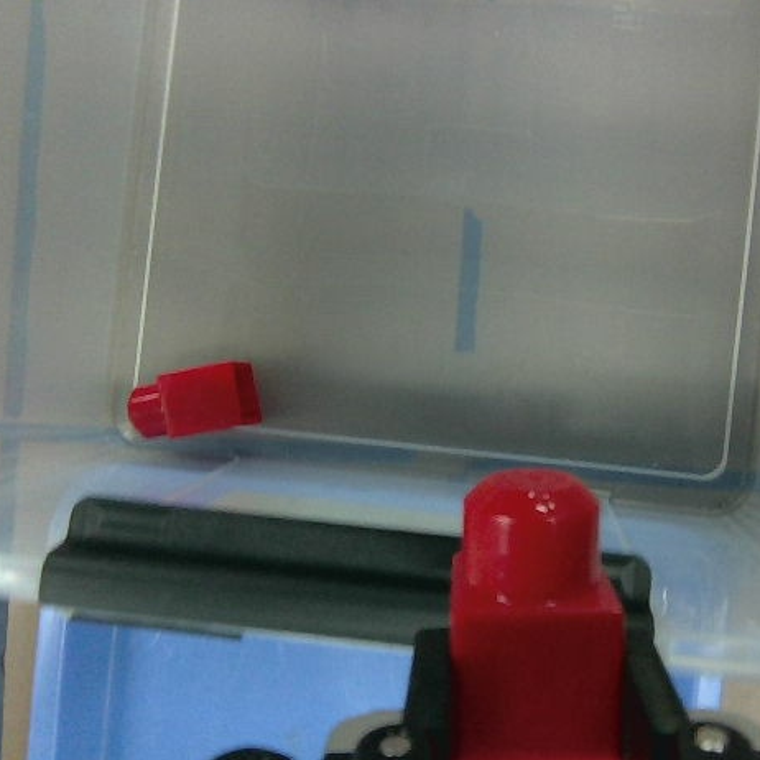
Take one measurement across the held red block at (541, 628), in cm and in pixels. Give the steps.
True size ≈ 3.4 cm
Opposite edges: (451, 628), (625, 628)
Apparent size = 625 - 451 = 174 px
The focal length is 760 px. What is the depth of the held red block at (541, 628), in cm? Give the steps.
Depth = focal length · true size / apparent size = 760 · 3.4 / 174 = 14.9 cm
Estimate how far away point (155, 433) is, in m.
0.370
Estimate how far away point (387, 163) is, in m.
0.393
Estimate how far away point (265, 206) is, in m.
0.395
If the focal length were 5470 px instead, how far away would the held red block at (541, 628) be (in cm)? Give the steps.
Depth = focal length · true size / apparent size = 5470 · 3.4 / 174 = 106.9 cm
